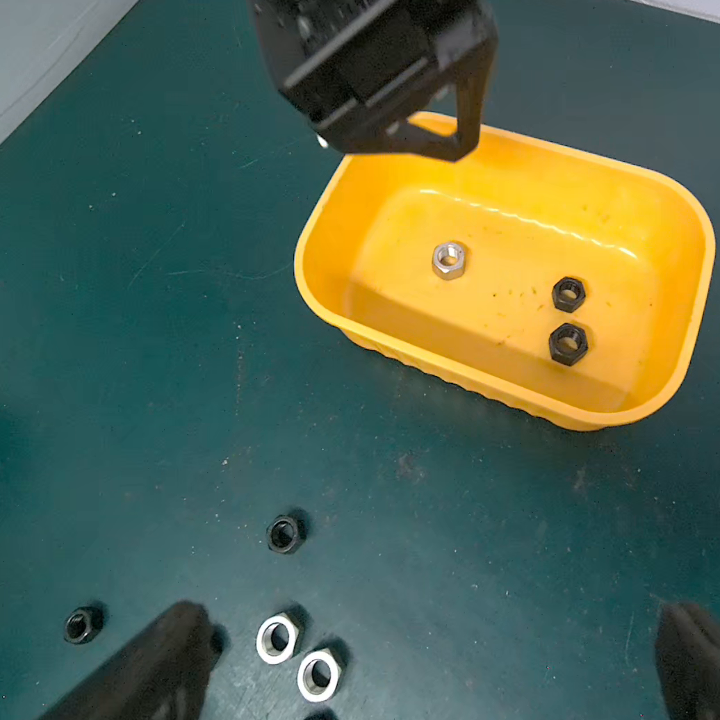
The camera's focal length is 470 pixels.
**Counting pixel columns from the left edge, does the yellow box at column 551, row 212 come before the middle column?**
no

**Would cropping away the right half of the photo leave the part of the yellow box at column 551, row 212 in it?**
no

